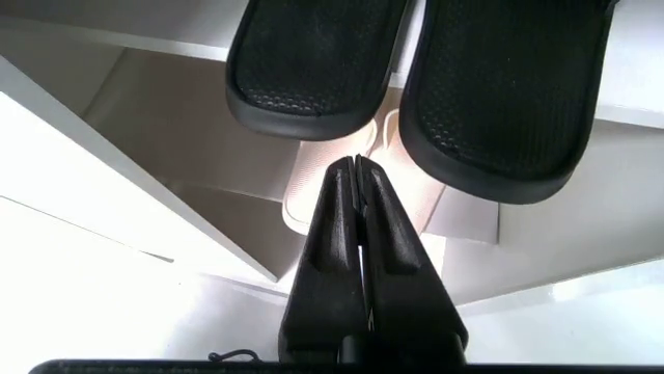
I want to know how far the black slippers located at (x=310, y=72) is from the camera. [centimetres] Roughly 19.6 cm from the viewpoint.
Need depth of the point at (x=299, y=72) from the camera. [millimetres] Roughly 197 mm from the viewpoint.
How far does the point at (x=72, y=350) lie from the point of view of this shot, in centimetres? The point at (x=72, y=350) sits about 69.4 cm away.
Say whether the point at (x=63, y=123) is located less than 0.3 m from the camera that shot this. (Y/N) Y.
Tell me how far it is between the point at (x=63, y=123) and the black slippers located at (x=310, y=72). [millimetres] Estimated: 176 mm.
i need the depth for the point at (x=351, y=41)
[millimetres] Roughly 199 mm.
